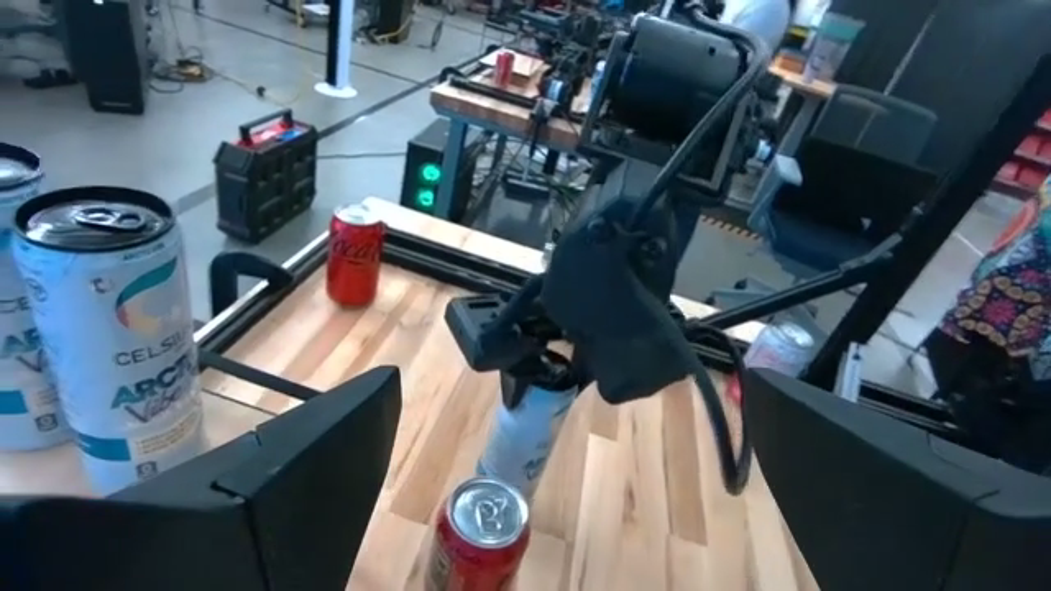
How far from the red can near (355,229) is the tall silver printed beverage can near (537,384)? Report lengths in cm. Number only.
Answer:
35.5
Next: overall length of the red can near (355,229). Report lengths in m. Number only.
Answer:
0.126
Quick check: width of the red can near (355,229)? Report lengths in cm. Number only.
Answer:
6.1
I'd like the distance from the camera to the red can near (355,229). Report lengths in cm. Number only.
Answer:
62.6
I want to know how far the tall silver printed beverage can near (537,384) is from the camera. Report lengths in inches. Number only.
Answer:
15.0
